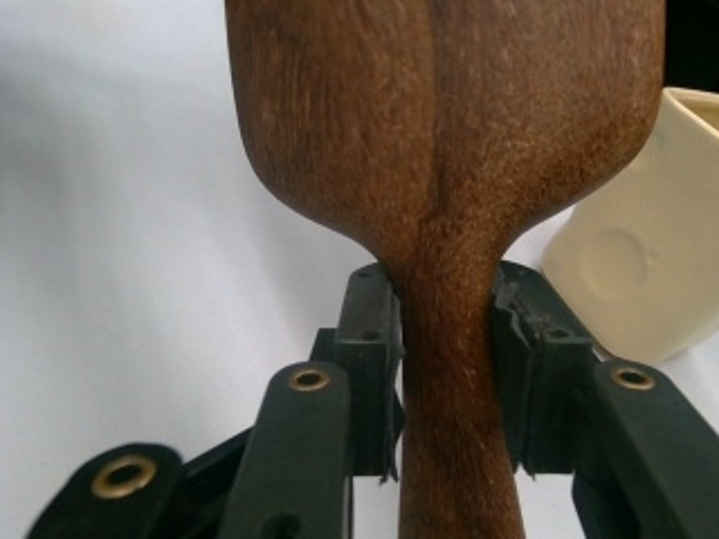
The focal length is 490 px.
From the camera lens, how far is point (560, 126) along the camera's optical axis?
84 mm

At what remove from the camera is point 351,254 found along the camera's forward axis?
23.5 cm

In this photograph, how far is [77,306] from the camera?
177 millimetres

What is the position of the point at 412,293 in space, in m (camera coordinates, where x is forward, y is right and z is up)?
(0.089, 0.010, -0.004)

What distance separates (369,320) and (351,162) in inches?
1.18

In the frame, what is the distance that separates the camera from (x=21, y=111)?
23.8 centimetres

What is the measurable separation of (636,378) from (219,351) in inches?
5.75

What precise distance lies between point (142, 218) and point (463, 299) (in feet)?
0.56

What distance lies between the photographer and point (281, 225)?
0.23 m

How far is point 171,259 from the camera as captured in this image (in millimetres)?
203

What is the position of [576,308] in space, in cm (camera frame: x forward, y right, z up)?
(23.8, 11.0, -2.0)

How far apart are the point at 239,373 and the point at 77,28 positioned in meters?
0.25

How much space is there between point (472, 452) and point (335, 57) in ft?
0.23

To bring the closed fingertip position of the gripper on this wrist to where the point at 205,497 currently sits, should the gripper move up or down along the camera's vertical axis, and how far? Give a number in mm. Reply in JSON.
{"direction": "down", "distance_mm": 22}

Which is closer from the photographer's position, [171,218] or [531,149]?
[531,149]

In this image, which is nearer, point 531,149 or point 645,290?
point 531,149

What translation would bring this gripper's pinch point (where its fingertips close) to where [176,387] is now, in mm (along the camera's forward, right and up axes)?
(55, -78, -32)

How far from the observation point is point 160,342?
17.6cm

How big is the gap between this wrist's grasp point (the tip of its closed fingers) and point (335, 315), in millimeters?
100

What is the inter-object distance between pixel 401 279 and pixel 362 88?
0.04 metres

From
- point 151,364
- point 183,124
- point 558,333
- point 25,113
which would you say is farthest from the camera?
point 183,124

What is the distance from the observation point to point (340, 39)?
8.4cm

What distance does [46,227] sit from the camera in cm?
19.6

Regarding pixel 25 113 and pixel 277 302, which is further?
pixel 25 113

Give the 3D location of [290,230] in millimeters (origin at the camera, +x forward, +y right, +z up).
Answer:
(234, -32, 19)

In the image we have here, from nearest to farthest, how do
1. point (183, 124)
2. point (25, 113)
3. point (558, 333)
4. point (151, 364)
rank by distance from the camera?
point (558, 333)
point (151, 364)
point (25, 113)
point (183, 124)

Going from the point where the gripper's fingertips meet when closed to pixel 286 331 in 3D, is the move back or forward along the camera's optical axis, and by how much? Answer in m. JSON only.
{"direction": "forward", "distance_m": 0.082}
